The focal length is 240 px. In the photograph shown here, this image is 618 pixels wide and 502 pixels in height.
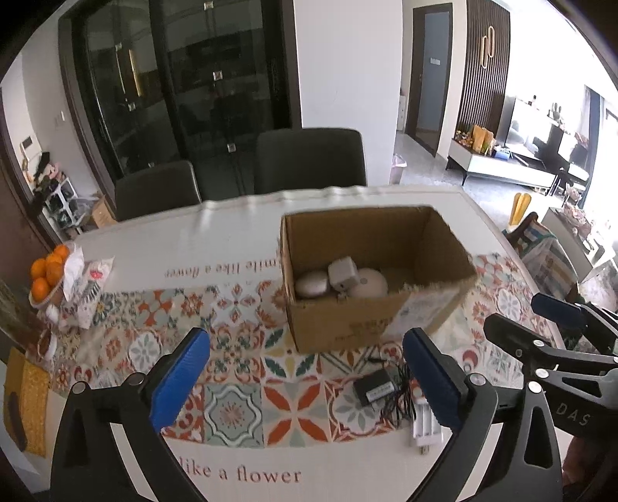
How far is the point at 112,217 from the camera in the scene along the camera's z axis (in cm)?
146.5

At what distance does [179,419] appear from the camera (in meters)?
0.271

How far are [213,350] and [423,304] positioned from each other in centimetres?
32.4

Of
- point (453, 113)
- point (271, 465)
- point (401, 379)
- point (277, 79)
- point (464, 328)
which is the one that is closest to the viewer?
point (271, 465)

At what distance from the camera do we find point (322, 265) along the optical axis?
1.336ft

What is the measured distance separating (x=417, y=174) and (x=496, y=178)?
1.040 metres

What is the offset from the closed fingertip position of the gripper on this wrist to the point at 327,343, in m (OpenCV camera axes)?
(0.029, 0.076, 0.180)

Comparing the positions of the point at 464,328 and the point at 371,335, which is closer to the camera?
the point at 371,335

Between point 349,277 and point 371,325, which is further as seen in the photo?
point 349,277

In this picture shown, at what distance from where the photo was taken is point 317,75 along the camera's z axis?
39.28 inches

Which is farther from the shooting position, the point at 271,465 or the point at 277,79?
the point at 277,79

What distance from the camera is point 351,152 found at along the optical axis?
0.734 m

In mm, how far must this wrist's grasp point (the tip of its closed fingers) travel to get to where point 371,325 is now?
174

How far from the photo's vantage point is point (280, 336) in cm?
36.9

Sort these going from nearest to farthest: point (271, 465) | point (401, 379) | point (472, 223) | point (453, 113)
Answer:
point (271, 465), point (401, 379), point (472, 223), point (453, 113)

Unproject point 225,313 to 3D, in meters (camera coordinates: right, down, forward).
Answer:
(-0.144, 0.090, 0.400)

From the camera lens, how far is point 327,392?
0.306 meters

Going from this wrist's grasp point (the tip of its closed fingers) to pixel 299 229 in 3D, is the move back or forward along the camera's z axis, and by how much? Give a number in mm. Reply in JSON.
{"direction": "forward", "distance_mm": 212}

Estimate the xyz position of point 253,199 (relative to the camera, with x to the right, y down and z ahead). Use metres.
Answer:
(-0.147, -0.176, 0.629)

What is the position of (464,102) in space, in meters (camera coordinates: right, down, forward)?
(1.655, -1.679, 1.653)

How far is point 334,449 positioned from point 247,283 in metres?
0.327

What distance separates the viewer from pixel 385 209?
1.083ft

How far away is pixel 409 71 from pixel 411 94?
0.375 metres

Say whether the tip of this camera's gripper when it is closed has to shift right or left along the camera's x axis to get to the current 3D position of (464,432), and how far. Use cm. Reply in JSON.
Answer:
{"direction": "right", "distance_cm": 4.4}

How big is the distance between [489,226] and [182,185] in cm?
91.9

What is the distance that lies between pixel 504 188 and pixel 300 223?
307.0 centimetres

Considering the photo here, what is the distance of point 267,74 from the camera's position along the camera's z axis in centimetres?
104.2
